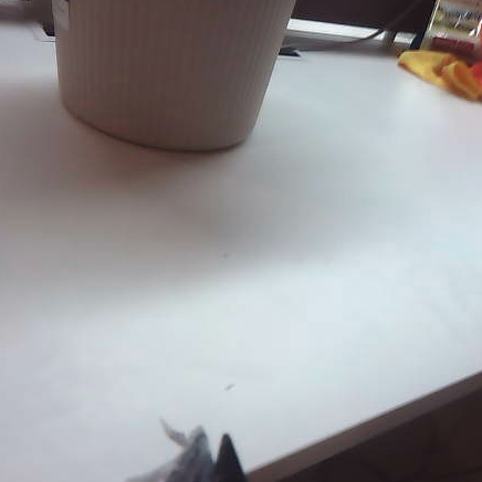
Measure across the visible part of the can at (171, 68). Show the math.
Real size: about 18.8 cm
Edge pixels: (58, 68), (273, 68)
Size in pixels = 273 - 58 = 215 px
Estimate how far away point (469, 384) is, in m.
0.31
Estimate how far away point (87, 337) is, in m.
0.27
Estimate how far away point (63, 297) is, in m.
0.28
